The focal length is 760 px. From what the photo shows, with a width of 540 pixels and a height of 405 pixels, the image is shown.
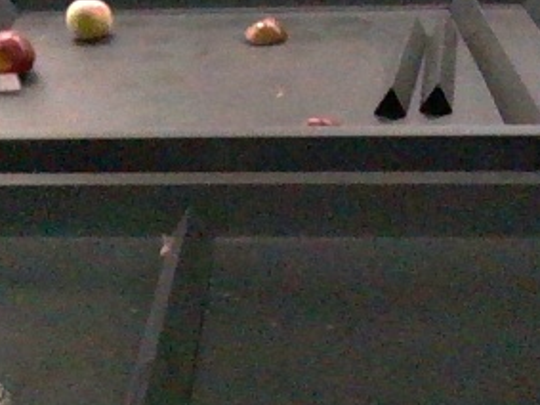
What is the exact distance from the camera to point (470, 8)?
1440mm

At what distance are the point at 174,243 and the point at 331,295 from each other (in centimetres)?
16.8

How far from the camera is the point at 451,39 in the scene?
1352 mm

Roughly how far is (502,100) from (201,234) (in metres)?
0.549

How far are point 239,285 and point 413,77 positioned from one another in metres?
0.589

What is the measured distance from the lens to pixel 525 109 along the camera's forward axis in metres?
1.064

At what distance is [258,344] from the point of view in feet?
2.308

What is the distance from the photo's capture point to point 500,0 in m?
1.560

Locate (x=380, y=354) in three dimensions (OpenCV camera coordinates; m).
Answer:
(0.101, 0.139, 0.689)

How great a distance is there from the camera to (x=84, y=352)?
69.4 cm

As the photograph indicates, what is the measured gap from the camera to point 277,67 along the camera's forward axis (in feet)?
4.248

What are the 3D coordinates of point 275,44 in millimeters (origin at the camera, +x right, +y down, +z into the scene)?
(10, -285, 1399)

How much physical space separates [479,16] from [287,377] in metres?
0.936

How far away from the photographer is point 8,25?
1508 millimetres

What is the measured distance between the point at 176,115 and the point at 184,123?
0.106 ft

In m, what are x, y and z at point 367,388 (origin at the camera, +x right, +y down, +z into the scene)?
(0.084, 0.162, 0.653)

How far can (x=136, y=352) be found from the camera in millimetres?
688
